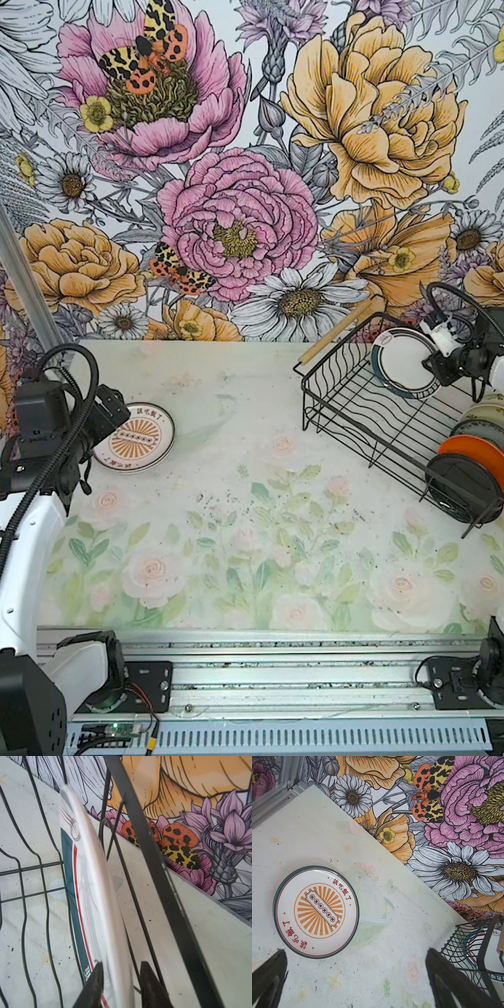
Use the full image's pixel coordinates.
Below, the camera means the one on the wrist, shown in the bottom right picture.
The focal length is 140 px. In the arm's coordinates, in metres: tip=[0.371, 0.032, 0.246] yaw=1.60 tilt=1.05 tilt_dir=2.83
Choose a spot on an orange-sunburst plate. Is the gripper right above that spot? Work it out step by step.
Orange-sunburst plate: pixel (315, 911)
Where the gripper would land: (294, 959)
Error right in the image ≈ 0.024 m
Error up in the image ≈ 0.083 m
Image right, in the arm's axes = (cos(yaw), sin(yaw)) = (cos(1.60), sin(1.60)) = (-0.029, 1.000)
Image up, in the arm's axes = (-sin(yaw), cos(yaw)) = (-1.000, -0.029)
Move = error right × image right + error up × image up = 0.024 × (-0.029, 1.000) + 0.083 × (-1.000, -0.029) = (-0.084, 0.022) m
Target = tip + move = (0.371, 0.032) + (-0.084, 0.022) = (0.287, 0.054) m
Distance to move = √((-0.084)² + 0.022²) = 0.087 m
Lined up (within 0.02 m)? 0.087 ≥ 0.02, so no
